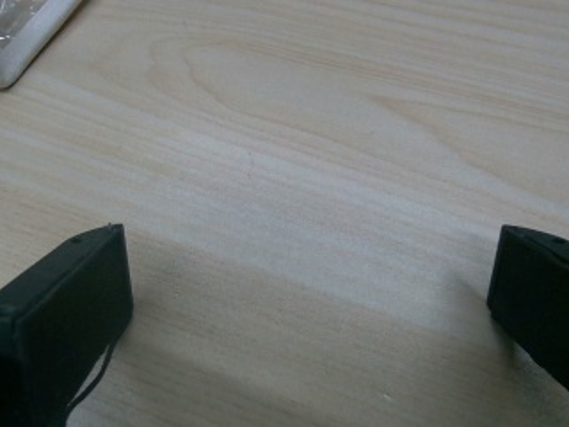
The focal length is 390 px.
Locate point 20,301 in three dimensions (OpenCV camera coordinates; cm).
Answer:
(-3.7, 1.2, 5.3)

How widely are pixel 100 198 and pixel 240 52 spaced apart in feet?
0.24

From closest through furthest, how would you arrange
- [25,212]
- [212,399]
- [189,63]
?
1. [212,399]
2. [25,212]
3. [189,63]

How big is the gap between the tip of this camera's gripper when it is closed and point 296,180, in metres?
0.02

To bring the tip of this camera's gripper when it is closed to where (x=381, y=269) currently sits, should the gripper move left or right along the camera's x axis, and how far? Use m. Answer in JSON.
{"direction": "right", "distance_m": 0.020}

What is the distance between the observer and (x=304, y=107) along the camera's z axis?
0.428 ft

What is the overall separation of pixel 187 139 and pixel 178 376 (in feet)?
0.23

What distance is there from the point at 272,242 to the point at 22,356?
66mm

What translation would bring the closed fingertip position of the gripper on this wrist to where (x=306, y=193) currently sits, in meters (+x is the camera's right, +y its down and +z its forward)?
(0.001, -0.013, 0.003)

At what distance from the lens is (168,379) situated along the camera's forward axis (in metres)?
0.09

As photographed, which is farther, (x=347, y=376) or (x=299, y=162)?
(x=299, y=162)

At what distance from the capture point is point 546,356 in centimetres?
7.3

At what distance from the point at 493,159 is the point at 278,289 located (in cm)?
8.0

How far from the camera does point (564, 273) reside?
0.220 feet

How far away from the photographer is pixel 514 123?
129mm

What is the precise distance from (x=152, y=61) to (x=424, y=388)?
0.14 m

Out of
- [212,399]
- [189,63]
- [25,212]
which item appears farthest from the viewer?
[189,63]

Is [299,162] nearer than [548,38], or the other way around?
[299,162]

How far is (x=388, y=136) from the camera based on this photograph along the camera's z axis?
12.6 cm

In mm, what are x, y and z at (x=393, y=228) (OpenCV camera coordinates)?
(31, 4, 111)

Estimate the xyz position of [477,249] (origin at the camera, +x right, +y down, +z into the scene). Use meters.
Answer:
(0.054, 0.010, 0.108)

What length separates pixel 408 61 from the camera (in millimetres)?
142

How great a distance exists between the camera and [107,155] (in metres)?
0.12

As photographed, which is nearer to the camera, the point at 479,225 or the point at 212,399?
the point at 212,399

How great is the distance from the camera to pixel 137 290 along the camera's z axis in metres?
0.10

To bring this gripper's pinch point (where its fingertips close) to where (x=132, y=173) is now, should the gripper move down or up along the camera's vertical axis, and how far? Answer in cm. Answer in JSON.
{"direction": "up", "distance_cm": 1.9}

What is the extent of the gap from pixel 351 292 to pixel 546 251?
0.04 metres
